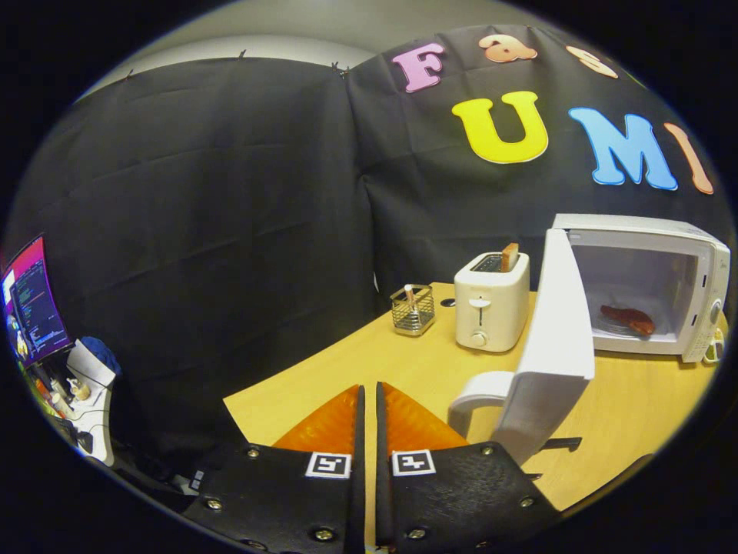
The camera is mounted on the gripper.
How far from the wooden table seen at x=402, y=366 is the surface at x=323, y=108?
about 42.3 inches
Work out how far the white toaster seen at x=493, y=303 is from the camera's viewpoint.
about 14.9 inches
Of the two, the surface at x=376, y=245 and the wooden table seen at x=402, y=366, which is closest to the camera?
the wooden table seen at x=402, y=366
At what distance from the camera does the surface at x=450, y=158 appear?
about 29.4 inches
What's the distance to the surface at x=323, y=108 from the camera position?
about 31.2 inches
